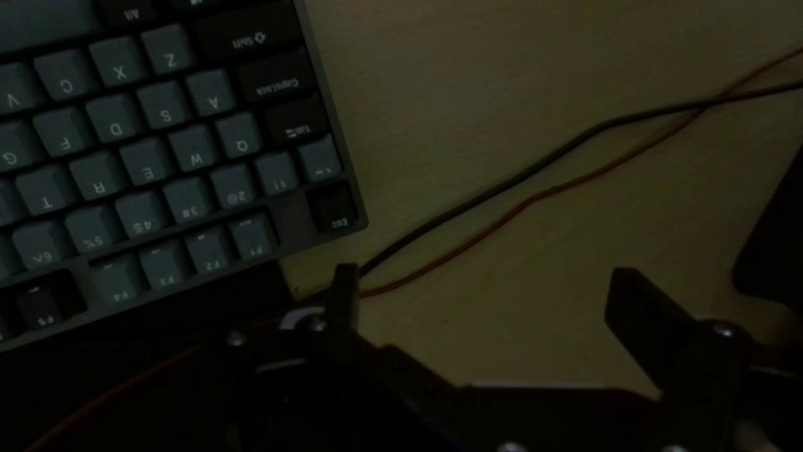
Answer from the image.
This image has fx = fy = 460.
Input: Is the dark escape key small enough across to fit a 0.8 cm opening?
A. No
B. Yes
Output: A.
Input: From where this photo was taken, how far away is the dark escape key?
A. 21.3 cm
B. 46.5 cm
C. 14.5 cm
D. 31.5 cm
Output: A.
